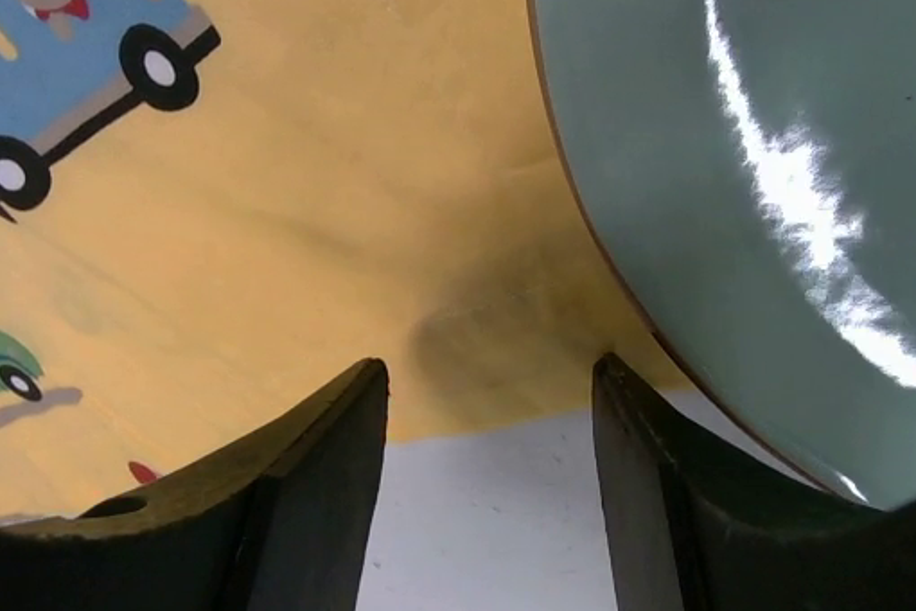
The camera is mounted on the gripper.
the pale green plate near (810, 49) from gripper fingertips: 8.5 cm
